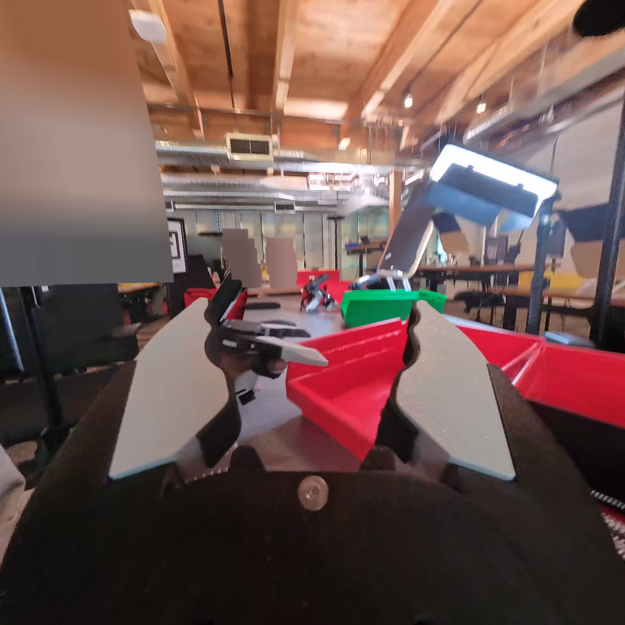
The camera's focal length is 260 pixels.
Operator: What's the camera depth reading for point (x=138, y=305)?
(A) 462 centimeters (B) 995 centimeters
Robot: A
Operator: the depth at point (x=8, y=512)?
(A) 22 centimeters (B) 46 centimeters
Robot: A
Operator: In this picture, how far from the camera is point (x=573, y=145)?
(A) 1469 centimeters (B) 205 centimeters (C) 396 centimeters (D) 762 centimeters
Robot: C
Operator: From the camera's point of view, is point (x=464, y=506) more than 7.3 centimeters away?
(A) Yes (B) No
Robot: B
Operator: I'm trying to figure out how much farther back point (x=473, y=262) is than point (x=312, y=603). Any idea?
(A) 109 centimeters (B) 219 centimeters
Robot: B
Operator: How far is point (x=237, y=345) from where the picture was taken?
(A) 32 centimeters (B) 8 centimeters (C) 16 centimeters
Robot: A
